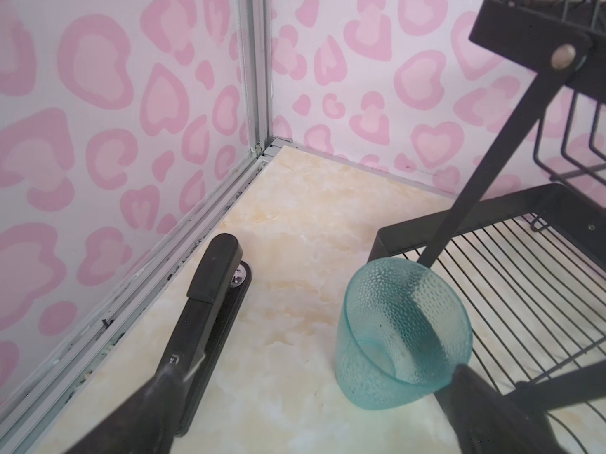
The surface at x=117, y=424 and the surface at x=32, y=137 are 25.2 cm apart.
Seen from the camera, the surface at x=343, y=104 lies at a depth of 43.5 cm.
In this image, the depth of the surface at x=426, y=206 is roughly 40.1 cm.
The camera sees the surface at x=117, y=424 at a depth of 7.1 cm.
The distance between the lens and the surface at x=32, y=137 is 22.4 cm.
